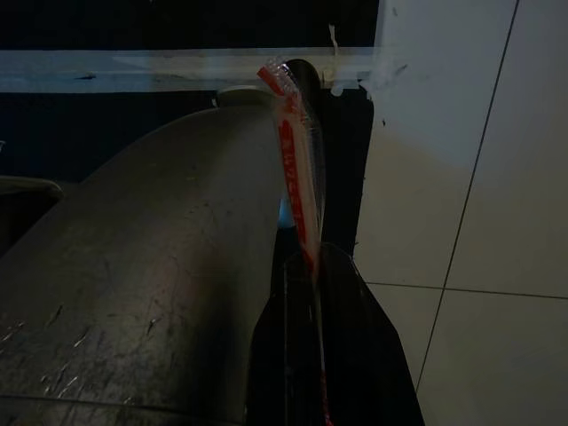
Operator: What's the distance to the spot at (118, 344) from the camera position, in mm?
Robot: 78 millimeters.
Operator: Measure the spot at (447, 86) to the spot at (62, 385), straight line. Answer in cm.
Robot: 55.3 centimeters.
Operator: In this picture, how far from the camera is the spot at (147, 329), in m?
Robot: 0.077 meters.
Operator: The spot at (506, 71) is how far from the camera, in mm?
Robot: 493 millimeters.
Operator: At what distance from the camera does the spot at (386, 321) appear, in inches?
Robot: 2.8 inches.
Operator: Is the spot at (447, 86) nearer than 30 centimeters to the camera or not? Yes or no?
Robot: No.
